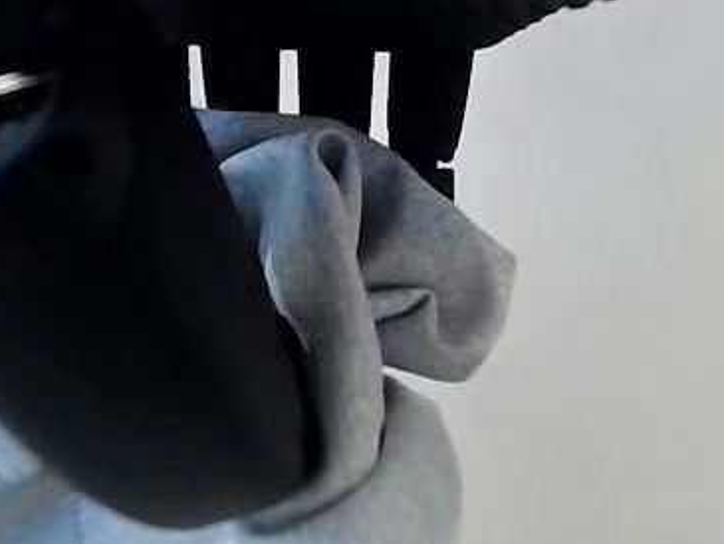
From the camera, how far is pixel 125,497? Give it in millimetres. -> 75 millimetres
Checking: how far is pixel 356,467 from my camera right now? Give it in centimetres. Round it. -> 8 centimetres
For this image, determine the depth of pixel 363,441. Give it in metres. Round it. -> 0.08 metres
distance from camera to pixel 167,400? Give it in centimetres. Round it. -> 7 centimetres
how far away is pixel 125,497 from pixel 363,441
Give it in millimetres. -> 31 millimetres
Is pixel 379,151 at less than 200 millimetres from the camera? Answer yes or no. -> Yes
